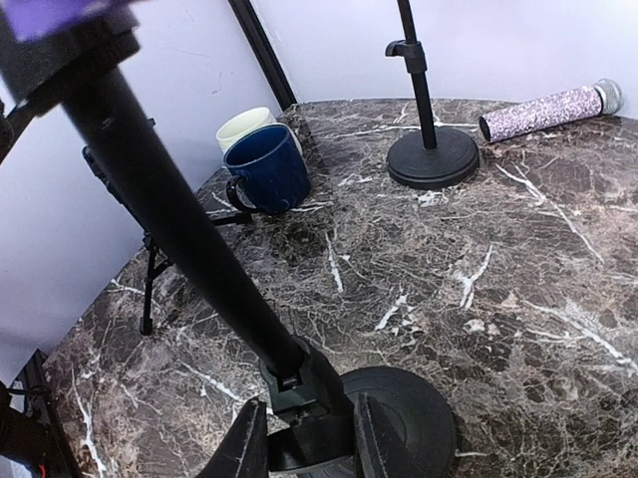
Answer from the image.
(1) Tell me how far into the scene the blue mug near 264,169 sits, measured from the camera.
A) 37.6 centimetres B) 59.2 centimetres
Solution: A
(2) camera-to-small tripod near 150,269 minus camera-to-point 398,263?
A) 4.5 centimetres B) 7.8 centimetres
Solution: B
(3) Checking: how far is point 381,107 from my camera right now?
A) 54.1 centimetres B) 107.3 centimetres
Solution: A
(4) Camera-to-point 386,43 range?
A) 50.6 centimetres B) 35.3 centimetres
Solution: A
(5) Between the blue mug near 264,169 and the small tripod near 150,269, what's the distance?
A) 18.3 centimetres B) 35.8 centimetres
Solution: A
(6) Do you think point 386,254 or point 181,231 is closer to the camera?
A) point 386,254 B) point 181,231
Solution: B
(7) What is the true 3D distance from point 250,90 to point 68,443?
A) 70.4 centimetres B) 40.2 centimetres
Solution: A
